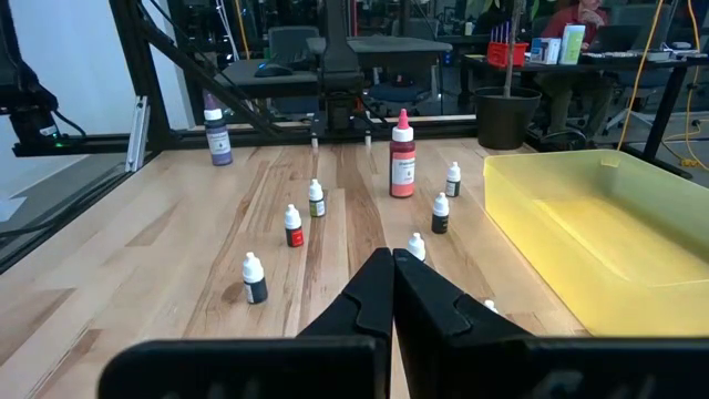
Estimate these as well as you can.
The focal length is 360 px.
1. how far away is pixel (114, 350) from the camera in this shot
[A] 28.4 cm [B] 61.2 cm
A
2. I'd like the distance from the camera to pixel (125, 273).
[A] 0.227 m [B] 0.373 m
B
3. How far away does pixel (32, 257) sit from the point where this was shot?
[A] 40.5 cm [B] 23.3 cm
A
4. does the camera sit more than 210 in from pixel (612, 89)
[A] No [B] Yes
A
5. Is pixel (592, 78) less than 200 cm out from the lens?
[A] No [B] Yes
A
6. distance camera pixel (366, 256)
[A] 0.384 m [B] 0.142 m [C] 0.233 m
A
